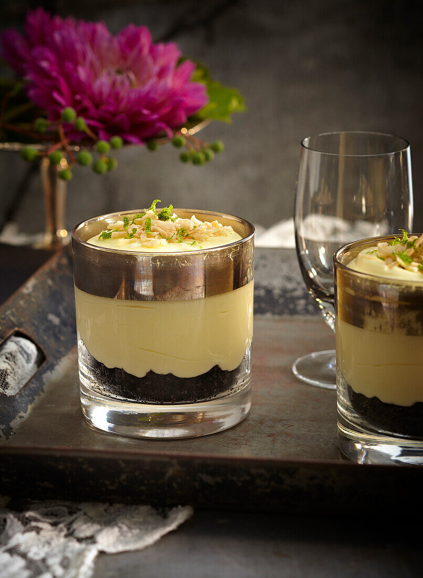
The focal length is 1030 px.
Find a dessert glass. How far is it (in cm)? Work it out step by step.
Location: (378, 362)
Endpoints: (368, 239), (387, 463)
Size in pixels = sqrt((387 - 368)^2 + (463 - 239)^2) = 225 px
Real size ≈ 9.5 cm
Depth = focal length * real size / size in pixels = 1030 * 9.5 / 225 = 43.5 cm
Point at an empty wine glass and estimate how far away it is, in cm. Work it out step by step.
Location: (346, 214)
Endpoints: (302, 379), (366, 133)
Size in pixels = sqrt((366 - 302)^2 + (379 - 133)^2) = 254 px
Real size ≈ 13.7 cm
Depth = focal length * real size / size in pixels = 1030 * 13.7 / 254 = 55.6 cm
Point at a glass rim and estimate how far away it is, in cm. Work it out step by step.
Location: (162, 253)
Endpoints: (71, 236), (254, 232)
Size in pixels = sqrt((254 - 71)^2 + (236 - 232)^2) = 183 px
Real size ≈ 8.6 cm
Depth = focal length * real size / size in pixels = 1030 * 8.6 / 183 = 48.4 cm
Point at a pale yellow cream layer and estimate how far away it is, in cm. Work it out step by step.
Location: (167, 331)
Endpoints: (78, 331), (251, 331)
Size in pixels = 251 - 78 = 173 px
Real size ≈ 7.9 cm
Depth = focal length * real size / size in pixels = 1030 * 7.9 / 173 = 47.0 cm
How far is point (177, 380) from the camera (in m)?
0.472
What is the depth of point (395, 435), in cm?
44.2
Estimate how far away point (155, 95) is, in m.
0.608
